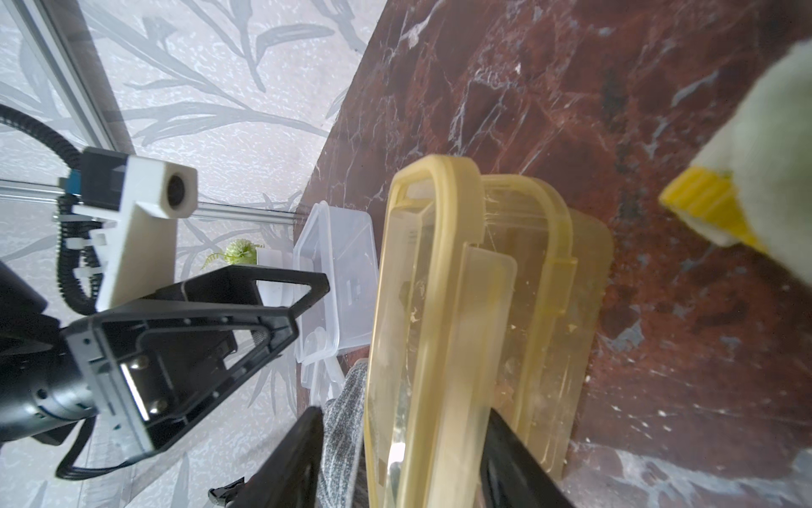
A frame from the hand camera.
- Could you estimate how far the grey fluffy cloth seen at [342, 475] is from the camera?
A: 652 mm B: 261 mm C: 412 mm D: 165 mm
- B
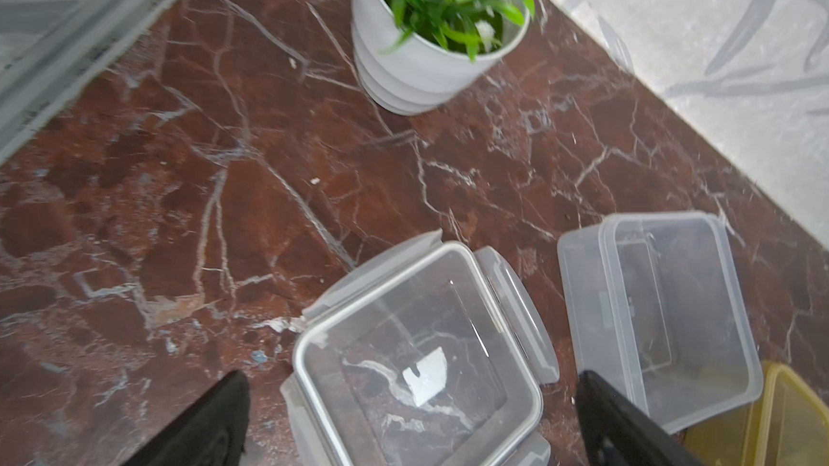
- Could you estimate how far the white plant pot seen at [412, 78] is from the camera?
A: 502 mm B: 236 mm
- B
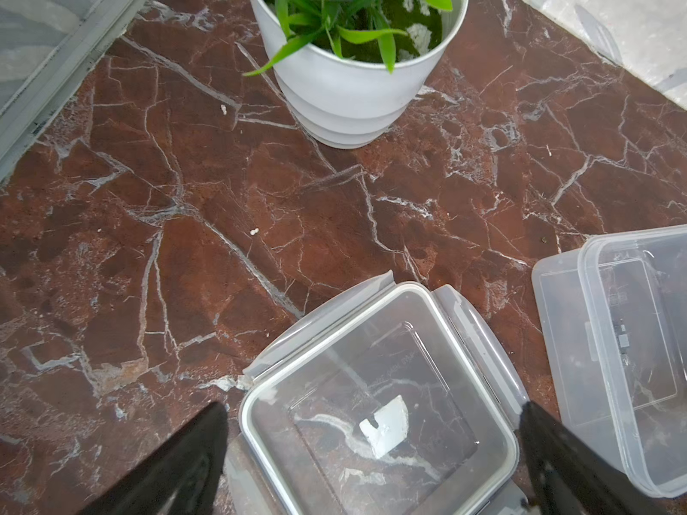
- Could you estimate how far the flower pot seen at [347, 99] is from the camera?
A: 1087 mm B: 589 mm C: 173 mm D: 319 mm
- C
